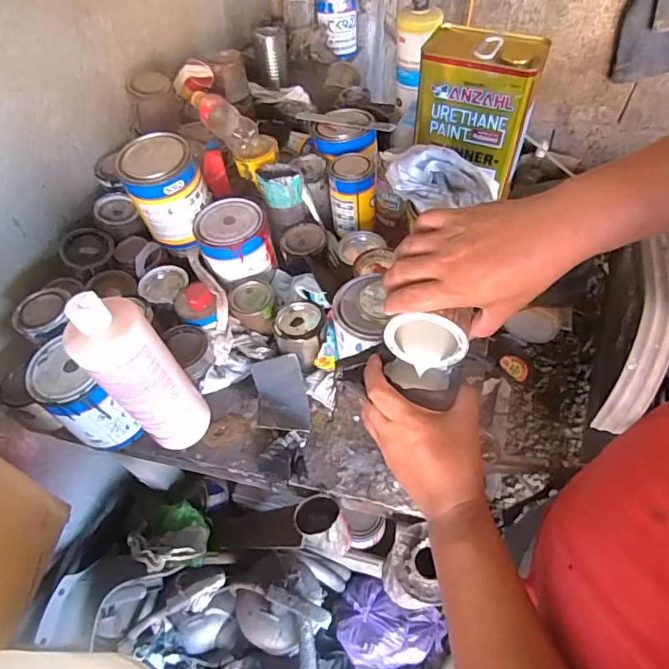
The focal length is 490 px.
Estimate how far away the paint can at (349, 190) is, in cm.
78.9
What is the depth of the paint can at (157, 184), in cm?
71.4
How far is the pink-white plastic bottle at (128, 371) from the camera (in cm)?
54.6
